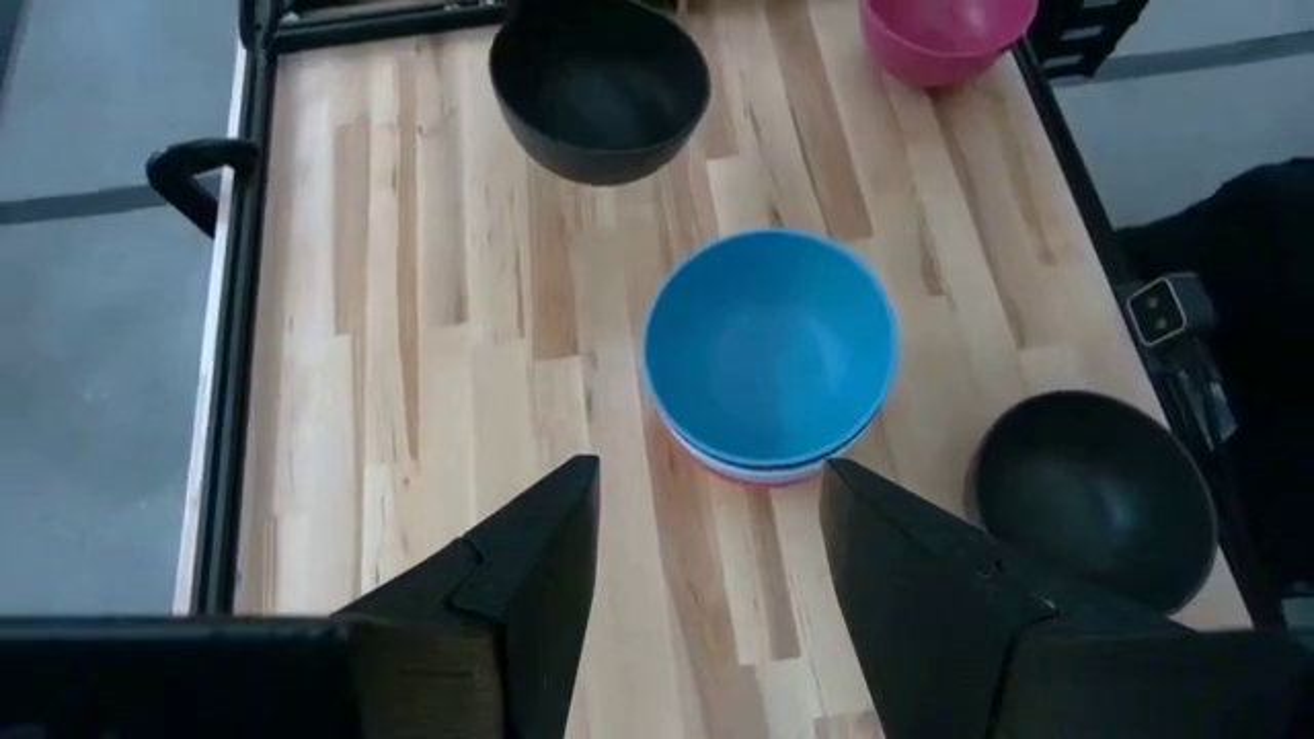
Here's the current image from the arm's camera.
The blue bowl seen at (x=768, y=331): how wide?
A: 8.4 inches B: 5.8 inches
B
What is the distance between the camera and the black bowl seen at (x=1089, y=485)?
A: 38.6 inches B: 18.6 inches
B
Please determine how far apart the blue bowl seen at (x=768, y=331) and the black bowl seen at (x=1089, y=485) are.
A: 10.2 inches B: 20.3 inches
A
